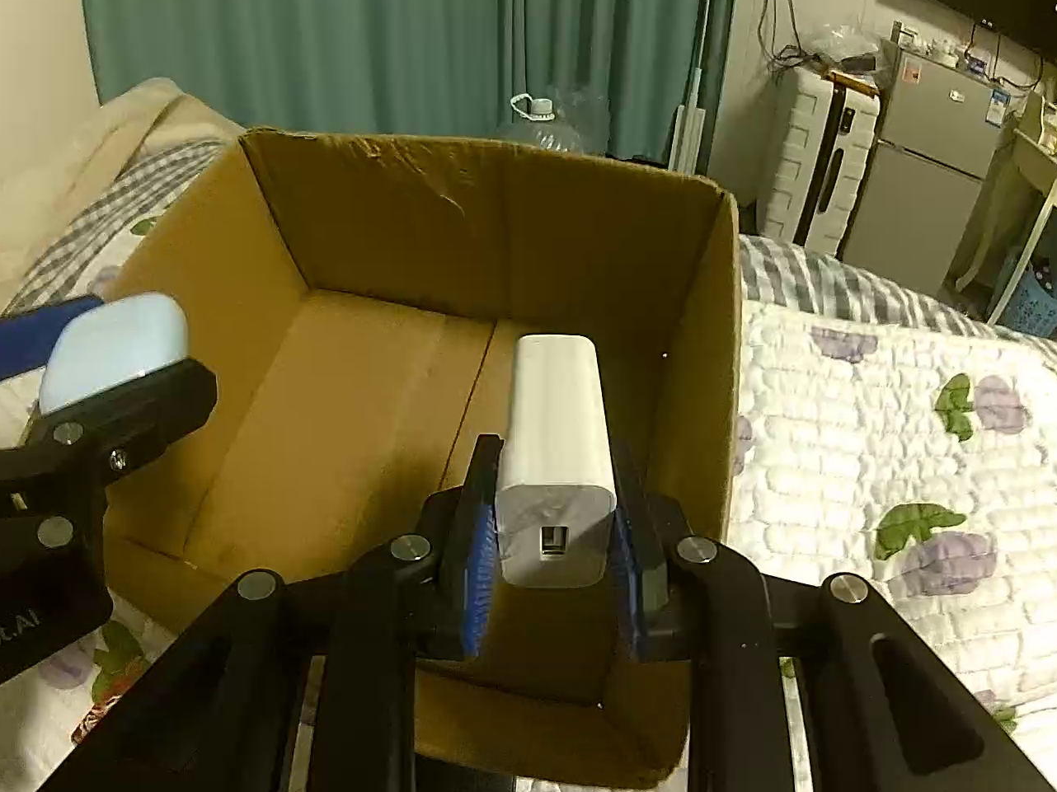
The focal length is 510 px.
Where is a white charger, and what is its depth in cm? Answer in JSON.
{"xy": [556, 441], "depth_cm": 9.9}
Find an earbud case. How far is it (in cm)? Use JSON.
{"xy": [115, 347], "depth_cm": 9.5}
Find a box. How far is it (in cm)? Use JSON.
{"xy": [469, 211], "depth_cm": 20.6}
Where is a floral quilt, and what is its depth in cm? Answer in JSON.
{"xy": [923, 450], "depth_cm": 21.3}
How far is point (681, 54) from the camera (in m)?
1.71
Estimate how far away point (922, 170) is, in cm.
116.9
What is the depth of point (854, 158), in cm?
123.8
